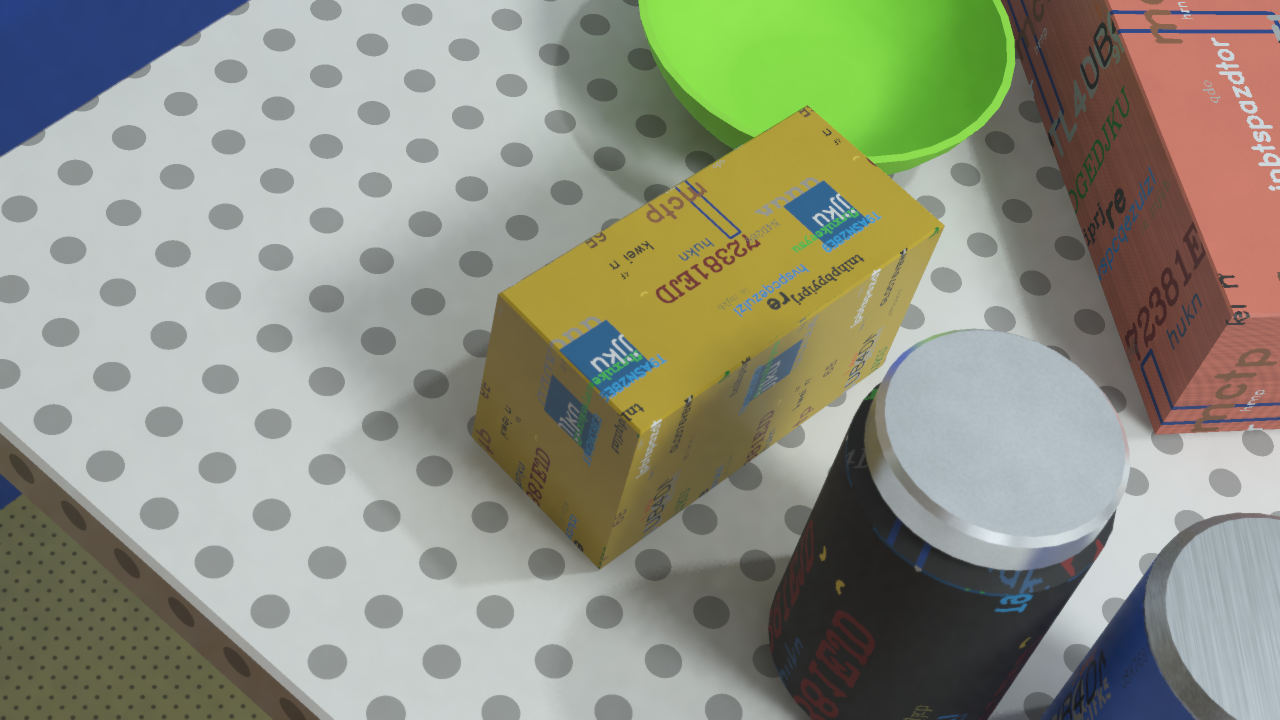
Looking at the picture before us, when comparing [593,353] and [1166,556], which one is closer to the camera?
[1166,556]

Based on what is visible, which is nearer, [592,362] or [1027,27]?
[592,362]

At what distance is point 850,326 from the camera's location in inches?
24.92

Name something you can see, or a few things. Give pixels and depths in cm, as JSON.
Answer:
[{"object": "jar", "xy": [948, 531], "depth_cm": 51.2}, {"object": "box", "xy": [698, 331], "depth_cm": 58.9}]

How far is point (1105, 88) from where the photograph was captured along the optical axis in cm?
71.8

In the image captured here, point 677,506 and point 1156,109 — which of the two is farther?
point 1156,109

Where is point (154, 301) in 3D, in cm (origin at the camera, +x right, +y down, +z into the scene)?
(-15.4, -1.9, 65.5)

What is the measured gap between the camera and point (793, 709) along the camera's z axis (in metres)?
0.608

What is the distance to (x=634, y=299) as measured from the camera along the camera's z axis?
0.592m

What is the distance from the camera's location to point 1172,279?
2.216 ft

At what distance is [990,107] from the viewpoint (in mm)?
710

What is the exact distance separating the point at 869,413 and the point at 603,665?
12.5 centimetres

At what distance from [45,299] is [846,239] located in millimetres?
251

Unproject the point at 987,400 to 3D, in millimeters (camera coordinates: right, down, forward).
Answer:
(90, 10, 533)

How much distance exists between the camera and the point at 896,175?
74.2 centimetres

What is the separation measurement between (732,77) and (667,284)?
0.579ft

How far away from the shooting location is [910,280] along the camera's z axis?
2.113ft

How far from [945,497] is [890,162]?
7.96 inches
